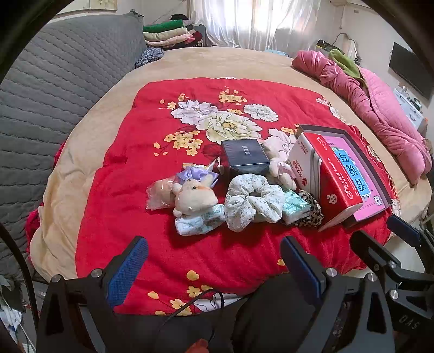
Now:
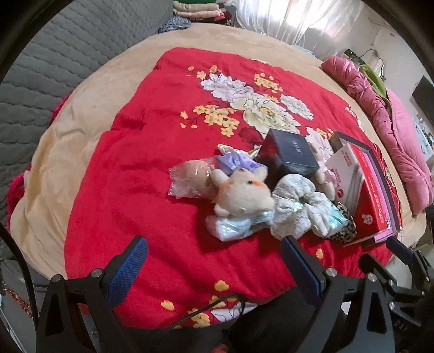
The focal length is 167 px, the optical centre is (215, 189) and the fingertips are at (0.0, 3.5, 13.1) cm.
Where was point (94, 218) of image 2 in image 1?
[96, 234]
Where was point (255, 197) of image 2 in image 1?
[198, 197]
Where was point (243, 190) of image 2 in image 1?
[188, 194]
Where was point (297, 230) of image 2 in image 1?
[242, 219]
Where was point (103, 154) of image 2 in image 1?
[98, 186]
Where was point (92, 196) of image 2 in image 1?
[93, 218]
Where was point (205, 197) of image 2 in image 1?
[172, 206]
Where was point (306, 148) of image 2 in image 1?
[257, 149]
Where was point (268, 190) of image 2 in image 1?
[211, 191]
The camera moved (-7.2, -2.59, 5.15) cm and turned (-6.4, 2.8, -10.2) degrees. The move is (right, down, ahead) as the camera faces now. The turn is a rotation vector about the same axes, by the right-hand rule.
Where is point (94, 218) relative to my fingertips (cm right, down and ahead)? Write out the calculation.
Same point in image 1: (96, 234)
Lens distortion: noticeable, but triangulation still works here
With the camera's turn undone = (96, 234) rotated by (6.4, -2.8, 10.2) degrees = (81, 193)
Parallax in y = 193 − 218 = -25 px
Pixels from centre = 193 − 189 = 4 px
Depth = (focal length × move down − pixels from centre × move ahead) ÷ parallax = (167 × (-2.59) − 4 × 5.15) ÷ (-25) = (-432.53 − 20.6) ÷ (-25) = -453.13 ÷ (-25) = 18.1 cm
Right of the camera ≈ -16.5 cm
Down from the camera ≈ 4.0 cm
Offset = (right, down, depth) − fingertips = (-16.5, 4.0, 18.1) − (0.0, 3.5, 13.1) = (-16.5, 0.5, 5.0) cm
Between the fingers? no
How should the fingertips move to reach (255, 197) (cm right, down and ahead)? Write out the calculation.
Same point in image 1: (198, 197)
Lens distortion: small
With the camera's turn undone = (198, 197) rotated by (6.4, -2.8, 10.2) degrees = (190, 175)
Parallax in x = 190 − 255 = -65 px
Pixels from centre = 190 − 215 = -25 px
Depth = (focal length × move right − pixels from centre × move ahead) ÷ parallax = (167 × (-7.2) − (-25) × 5.15) ÷ (-65) = (-1202.4 − (-128.75)) ÷ (-65) = -1073.65 ÷ (-65) = 16.5 cm
Right of the camera ≈ 4.1 cm
Down from the camera ≈ 0.7 cm
Offset = (right, down, depth) − fingertips = (4.1, 0.7, 16.5) − (0.0, 3.5, 13.1) = (4.1, -2.8, 3.4) cm
Between the fingers? no
